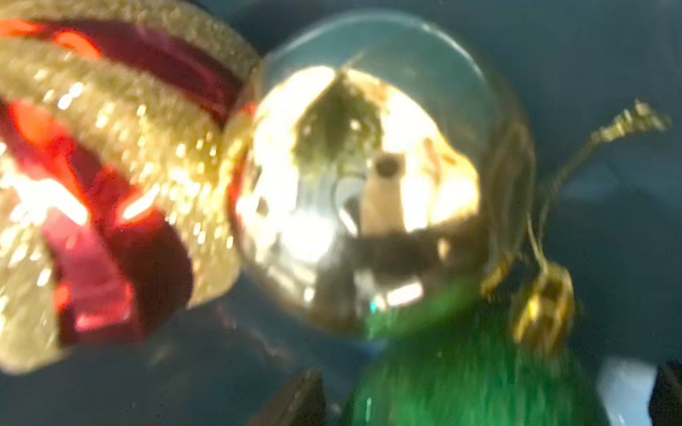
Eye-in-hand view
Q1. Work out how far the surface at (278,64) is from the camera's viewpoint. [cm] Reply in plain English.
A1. Close to 9.0cm.

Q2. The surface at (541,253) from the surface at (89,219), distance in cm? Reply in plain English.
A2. About 9.2cm apart.

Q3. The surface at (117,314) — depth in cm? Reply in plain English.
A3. The surface at (117,314) sits about 9.7cm away.

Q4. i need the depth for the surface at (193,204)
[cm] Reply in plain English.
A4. Roughly 9.5cm from the viewpoint.

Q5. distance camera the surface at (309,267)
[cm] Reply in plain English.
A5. The surface at (309,267) sits about 8.6cm away.

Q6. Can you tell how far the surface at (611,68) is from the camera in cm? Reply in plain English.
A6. Somewhere near 9.5cm.

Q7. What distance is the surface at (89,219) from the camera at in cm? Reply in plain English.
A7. The surface at (89,219) sits about 9.0cm away.

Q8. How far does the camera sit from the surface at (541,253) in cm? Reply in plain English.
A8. That's 11.6cm.

